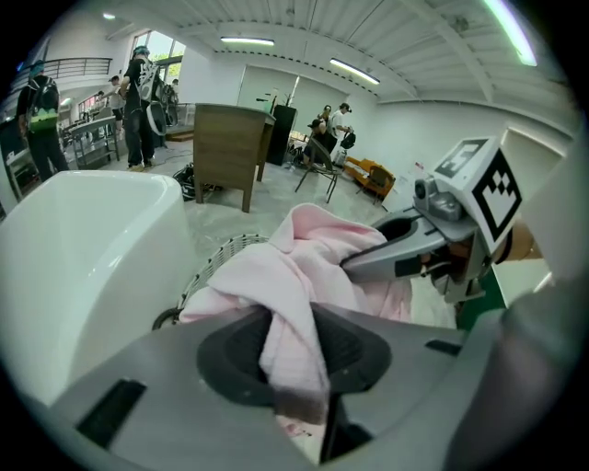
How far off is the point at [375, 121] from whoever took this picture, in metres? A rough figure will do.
About 3.31 metres.
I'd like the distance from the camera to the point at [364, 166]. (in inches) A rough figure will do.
That's 136 inches.
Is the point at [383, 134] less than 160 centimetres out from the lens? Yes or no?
no
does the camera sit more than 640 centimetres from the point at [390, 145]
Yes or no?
no
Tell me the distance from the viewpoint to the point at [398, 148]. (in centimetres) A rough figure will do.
I'd estimate 277 centimetres.
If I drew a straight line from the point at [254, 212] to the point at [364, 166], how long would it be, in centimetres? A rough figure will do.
Looks like 376 centimetres.
